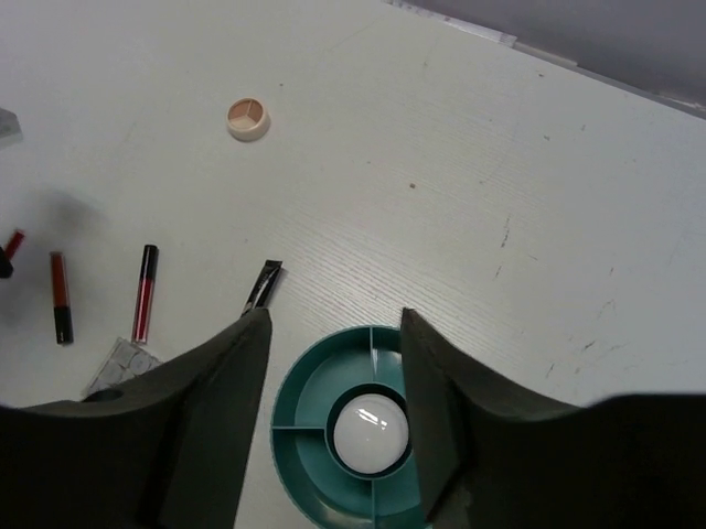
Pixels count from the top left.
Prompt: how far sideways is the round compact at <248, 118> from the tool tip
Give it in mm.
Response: Left by 116 mm

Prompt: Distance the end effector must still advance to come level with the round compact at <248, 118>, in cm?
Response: 36.5 cm

